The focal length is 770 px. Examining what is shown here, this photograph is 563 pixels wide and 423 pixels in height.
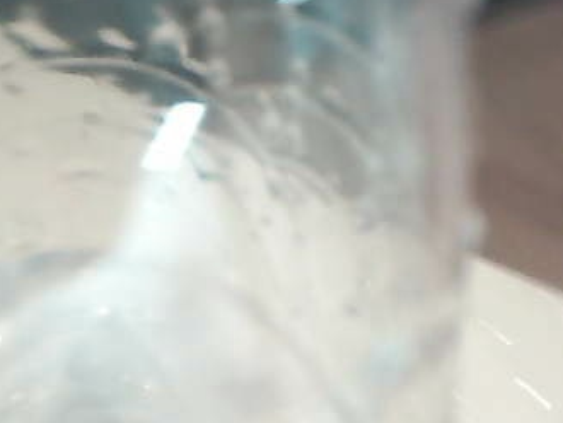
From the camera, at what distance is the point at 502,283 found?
301mm

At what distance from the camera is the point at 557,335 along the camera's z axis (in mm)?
283

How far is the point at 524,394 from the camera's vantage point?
0.847 ft

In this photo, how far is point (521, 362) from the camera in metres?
0.269
